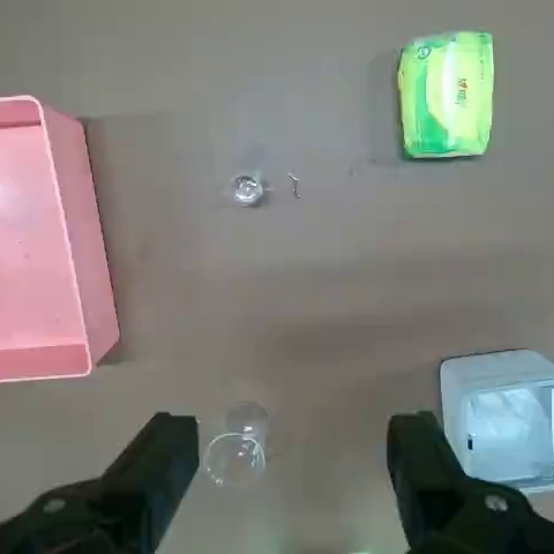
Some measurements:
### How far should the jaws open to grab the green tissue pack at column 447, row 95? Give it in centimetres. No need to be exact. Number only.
11

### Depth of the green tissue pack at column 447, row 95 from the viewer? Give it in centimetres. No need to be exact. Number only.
51

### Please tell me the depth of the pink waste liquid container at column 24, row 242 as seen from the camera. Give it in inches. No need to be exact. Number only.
24

